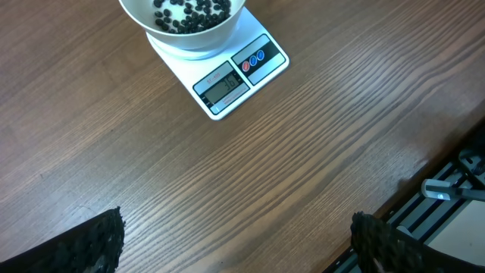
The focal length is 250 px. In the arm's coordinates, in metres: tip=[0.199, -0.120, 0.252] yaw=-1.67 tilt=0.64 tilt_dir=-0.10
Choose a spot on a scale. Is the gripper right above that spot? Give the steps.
Scale: pixel (226, 80)
Spot straight below the gripper: (241, 194)
Gap right in the picture ≈ -0.024 m
Gap up in the picture ≈ 0.165 m
Picture right, in the arm's axes = (cos(yaw), sin(yaw)) = (cos(-1.67), sin(-1.67)) = (-0.099, -0.995)
Picture up, in the arm's axes = (-sin(yaw), cos(yaw)) = (0.995, -0.099)
Move = gap right × picture right + gap up × picture up = -0.024 × (-0.099, -0.995) + 0.165 × (0.995, -0.099) = (0.167, 0.008) m
Target = tip + move = (0.199, -0.120) + (0.167, 0.008) = (0.366, -0.112) m
Length of the move = √(0.167² + 0.008²) = 0.167 m
Lined up (within 0.02 m)? 0.167 ≥ 0.02, so no
